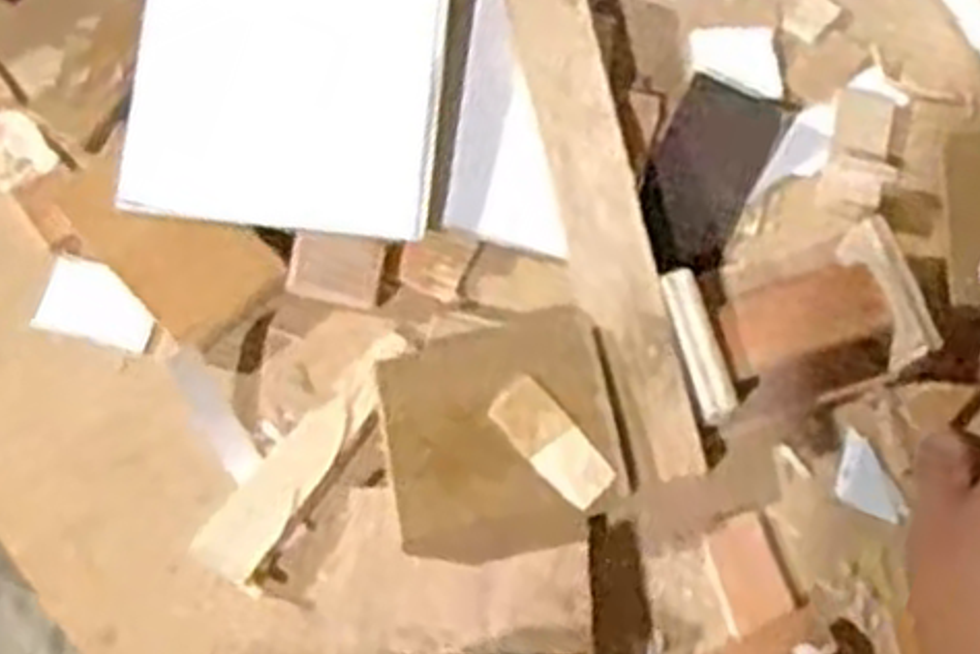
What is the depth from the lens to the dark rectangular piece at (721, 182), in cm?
50.6
